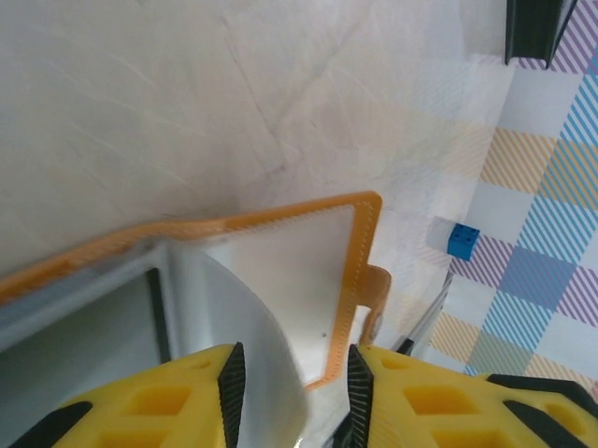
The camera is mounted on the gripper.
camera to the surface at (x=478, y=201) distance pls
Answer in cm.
The depth is 61.5 centimetres.

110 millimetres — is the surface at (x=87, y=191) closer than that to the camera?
Yes

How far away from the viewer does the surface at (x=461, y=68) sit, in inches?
About 11.2 inches.

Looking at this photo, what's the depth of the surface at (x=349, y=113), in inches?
Somewhere near 6.7 inches.

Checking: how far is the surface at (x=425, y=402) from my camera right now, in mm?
70 millimetres from the camera.

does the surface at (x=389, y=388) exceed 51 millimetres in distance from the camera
Yes

